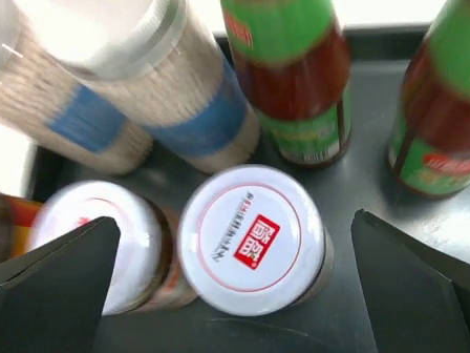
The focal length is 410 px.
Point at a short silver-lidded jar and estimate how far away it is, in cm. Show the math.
Location: (254, 239)
Endpoints: (220, 173), (281, 308)
Size in pixels = √((281 − 220)² + (308 − 173)²) = 148 px
Real size ≈ 6.1 cm
Depth = focal length × real size ÷ size in pixels = 410 × 6.1 ÷ 148 = 16.9 cm
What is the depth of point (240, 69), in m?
0.172
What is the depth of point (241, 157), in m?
0.270
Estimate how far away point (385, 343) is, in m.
0.115
